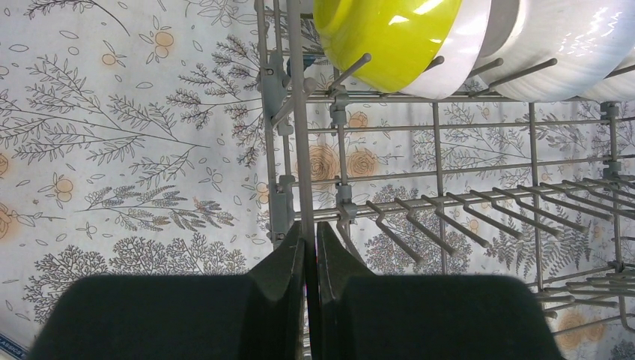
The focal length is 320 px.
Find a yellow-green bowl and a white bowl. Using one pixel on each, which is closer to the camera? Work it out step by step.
Yellow-green bowl: pixel (393, 29), depth ≈ 16.7 cm
White bowl: pixel (437, 82), depth ≈ 20.3 cm
Comparison: 16.7 < 20.3
Answer: yellow-green bowl
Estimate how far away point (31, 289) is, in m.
0.227
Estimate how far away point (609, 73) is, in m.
0.210
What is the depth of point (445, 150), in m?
0.320
